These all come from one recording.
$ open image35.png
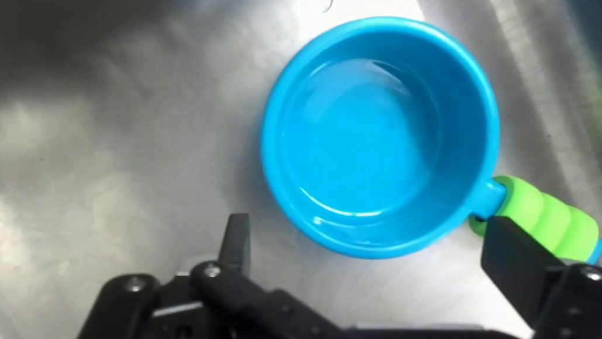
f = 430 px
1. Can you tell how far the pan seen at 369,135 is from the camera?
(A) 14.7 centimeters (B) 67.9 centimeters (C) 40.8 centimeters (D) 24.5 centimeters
D
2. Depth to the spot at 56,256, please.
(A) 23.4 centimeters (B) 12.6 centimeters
A
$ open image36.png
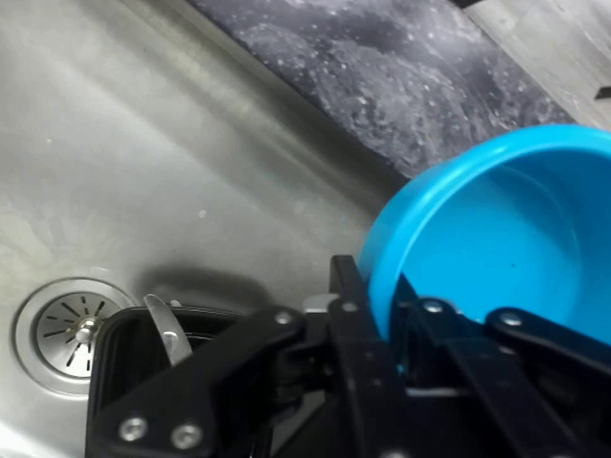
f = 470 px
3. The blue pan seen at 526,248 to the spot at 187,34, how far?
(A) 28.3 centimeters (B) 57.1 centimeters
A
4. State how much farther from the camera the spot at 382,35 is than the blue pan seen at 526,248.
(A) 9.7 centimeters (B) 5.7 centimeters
B
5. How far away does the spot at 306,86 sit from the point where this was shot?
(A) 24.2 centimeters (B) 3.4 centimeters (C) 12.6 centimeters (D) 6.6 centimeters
A
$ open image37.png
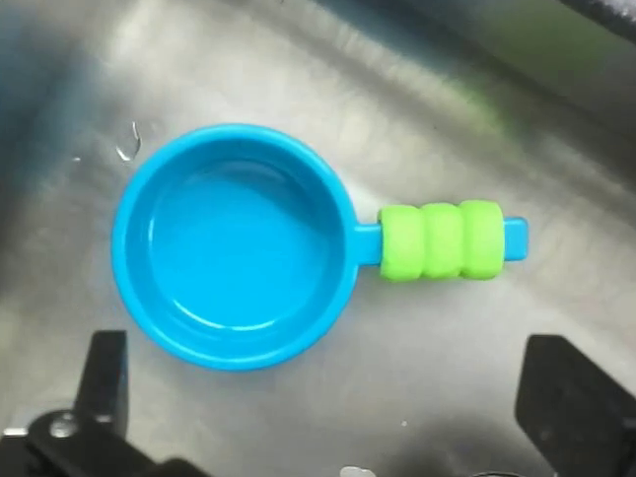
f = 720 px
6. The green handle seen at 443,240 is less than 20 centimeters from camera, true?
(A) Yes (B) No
B
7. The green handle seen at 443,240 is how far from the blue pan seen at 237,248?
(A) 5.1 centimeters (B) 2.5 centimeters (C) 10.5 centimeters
C
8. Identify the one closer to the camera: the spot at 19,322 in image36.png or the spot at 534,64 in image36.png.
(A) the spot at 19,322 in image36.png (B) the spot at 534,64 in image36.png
A
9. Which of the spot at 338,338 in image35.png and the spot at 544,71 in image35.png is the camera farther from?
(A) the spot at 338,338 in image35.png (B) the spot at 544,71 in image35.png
B
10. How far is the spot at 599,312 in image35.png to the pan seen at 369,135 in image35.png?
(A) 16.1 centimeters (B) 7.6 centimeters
A
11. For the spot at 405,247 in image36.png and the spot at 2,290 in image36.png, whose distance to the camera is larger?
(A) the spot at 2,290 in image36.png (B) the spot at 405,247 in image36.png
A
